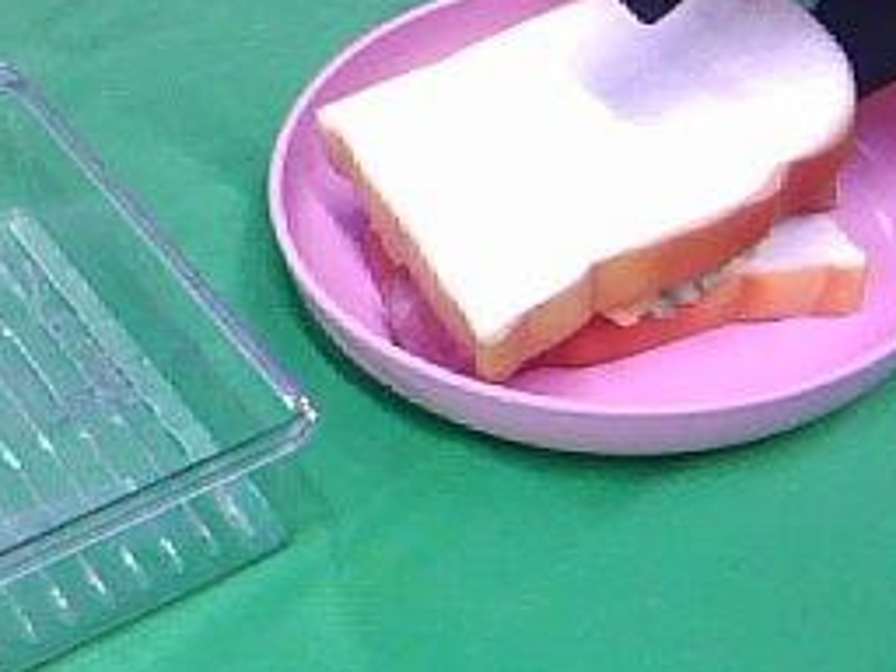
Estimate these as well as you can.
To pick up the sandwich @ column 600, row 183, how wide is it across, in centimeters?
Approximately 14.0 cm
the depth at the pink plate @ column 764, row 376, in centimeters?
Approximately 49.9 cm
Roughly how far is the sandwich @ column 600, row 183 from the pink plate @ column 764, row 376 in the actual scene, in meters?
Approximately 0.073 m
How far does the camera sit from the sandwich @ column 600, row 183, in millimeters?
Approximately 491 mm
